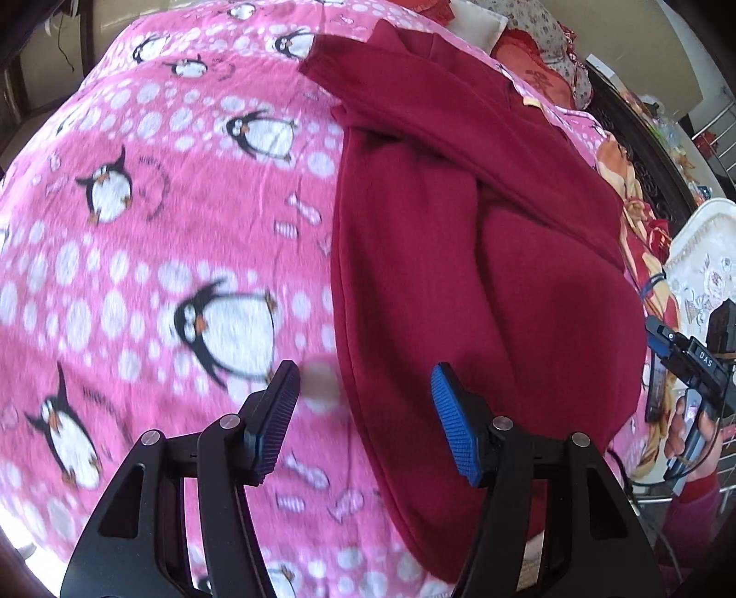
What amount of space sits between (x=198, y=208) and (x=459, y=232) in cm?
15.2

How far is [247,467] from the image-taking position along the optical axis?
63mm

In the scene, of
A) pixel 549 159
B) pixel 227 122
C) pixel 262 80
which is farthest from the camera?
pixel 549 159

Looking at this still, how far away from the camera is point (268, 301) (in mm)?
134

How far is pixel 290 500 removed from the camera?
0.353ft

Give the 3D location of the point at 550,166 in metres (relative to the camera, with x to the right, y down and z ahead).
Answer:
(0.196, -0.141, 0.226)

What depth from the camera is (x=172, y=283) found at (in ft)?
0.382

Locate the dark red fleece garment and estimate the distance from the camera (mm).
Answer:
(461, 238), 159 mm

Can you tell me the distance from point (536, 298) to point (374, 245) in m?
0.113

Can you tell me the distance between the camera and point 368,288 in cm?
14.4

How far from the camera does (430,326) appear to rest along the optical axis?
0.145 meters

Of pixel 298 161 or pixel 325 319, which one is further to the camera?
pixel 298 161

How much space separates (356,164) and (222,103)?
0.117 m

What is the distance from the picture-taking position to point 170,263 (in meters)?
0.119

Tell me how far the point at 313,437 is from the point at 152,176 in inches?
6.79

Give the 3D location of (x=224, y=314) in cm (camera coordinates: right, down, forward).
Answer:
(-6.7, 0.7, 12.4)

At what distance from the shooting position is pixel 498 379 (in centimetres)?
13.9

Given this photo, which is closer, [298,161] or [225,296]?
[225,296]
